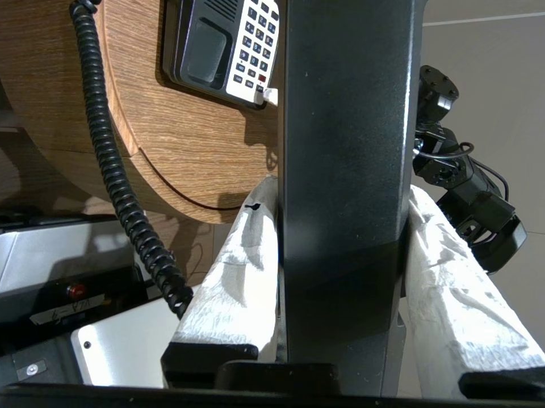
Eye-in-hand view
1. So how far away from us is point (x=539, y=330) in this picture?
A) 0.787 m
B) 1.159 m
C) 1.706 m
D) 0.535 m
A) 0.787 m
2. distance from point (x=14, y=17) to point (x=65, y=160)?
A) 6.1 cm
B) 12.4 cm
B) 12.4 cm
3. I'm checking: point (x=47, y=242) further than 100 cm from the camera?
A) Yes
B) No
B) No
